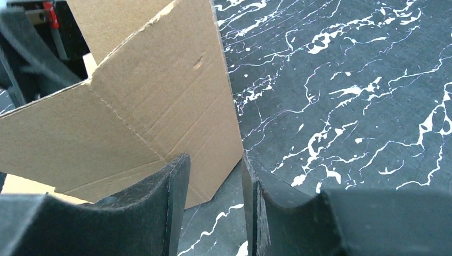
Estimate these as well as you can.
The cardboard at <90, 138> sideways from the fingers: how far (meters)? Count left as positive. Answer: +0.061
